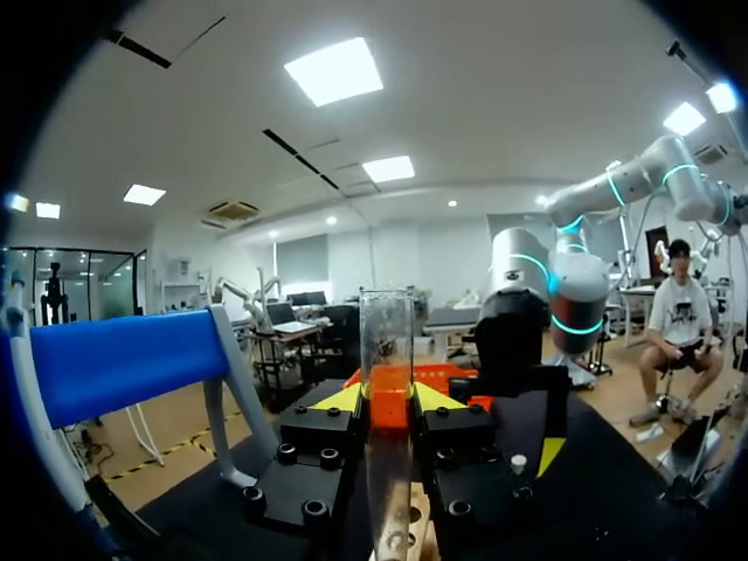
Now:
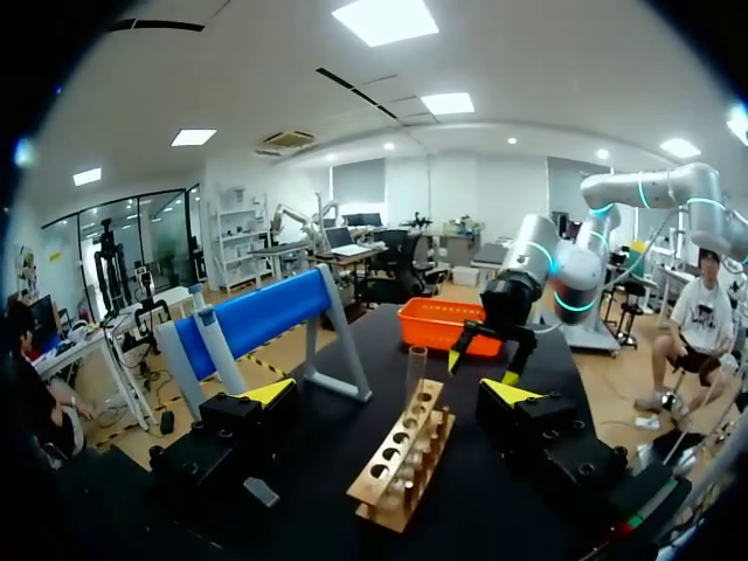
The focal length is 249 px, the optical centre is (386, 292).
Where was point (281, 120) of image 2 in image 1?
[225, 188]
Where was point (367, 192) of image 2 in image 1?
[311, 270]
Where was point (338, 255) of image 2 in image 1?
[280, 332]
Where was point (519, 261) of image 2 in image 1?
[511, 278]
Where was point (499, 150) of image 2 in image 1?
[439, 215]
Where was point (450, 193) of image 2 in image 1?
[393, 265]
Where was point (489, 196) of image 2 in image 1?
[432, 264]
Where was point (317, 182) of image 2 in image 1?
[260, 260]
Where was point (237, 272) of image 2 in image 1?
hidden
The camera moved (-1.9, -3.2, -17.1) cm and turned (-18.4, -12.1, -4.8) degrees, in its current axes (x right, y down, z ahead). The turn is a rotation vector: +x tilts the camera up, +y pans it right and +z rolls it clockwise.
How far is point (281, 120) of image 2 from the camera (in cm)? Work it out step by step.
In image 1: (225, 188)
Lens distortion: too large to triangulate
Estimated depth ≈ 263.1 cm
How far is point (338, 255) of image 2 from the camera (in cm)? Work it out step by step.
In image 1: (280, 332)
Lens distortion: too large to triangulate
Estimated depth ≈ 224.6 cm
